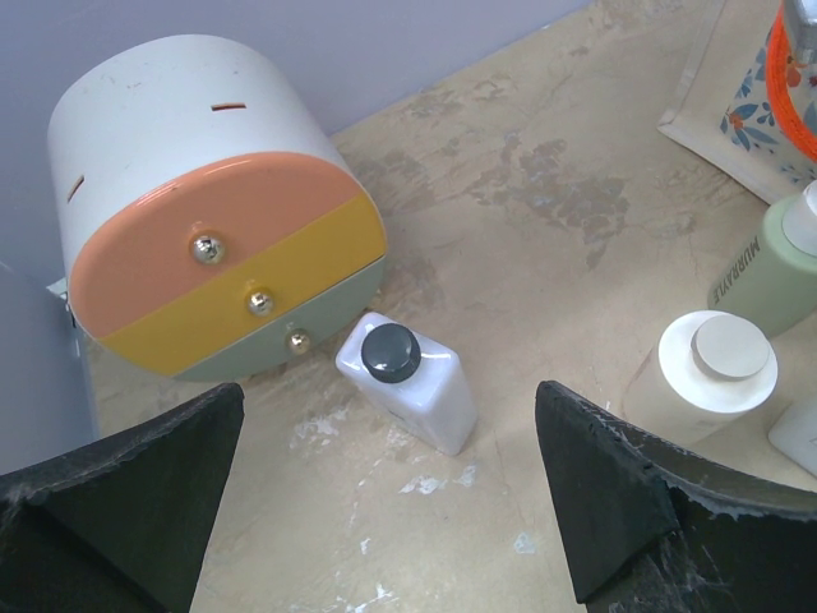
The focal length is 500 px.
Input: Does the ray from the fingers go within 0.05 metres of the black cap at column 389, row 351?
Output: No.
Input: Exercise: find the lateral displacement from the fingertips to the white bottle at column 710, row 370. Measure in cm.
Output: Right by 18.3 centimetres.
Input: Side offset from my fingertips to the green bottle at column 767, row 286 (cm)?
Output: Right by 27.5 centimetres.
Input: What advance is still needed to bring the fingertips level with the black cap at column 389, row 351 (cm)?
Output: About 10.2 centimetres.
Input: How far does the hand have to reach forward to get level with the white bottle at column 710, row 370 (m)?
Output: About 0.086 metres.
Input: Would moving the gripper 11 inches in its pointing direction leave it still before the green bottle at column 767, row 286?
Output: No.
